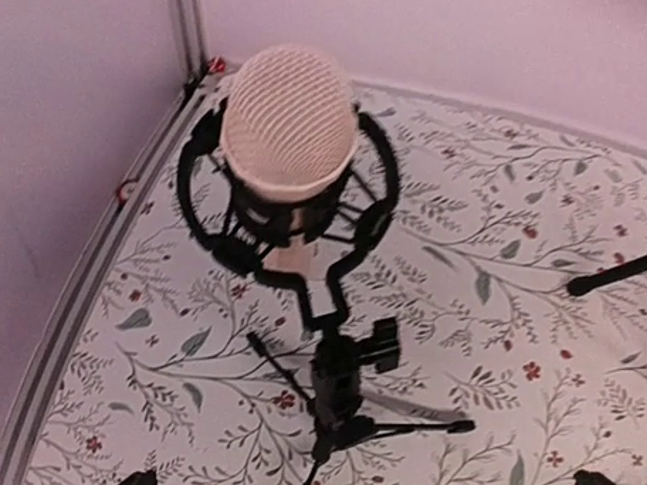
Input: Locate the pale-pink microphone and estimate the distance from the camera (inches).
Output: (288, 121), 6 in
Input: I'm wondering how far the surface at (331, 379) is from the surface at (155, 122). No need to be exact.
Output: 20 in
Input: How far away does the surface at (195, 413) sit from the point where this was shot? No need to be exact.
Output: 14 in
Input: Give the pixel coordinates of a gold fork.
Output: I don't see any gold fork in this image.
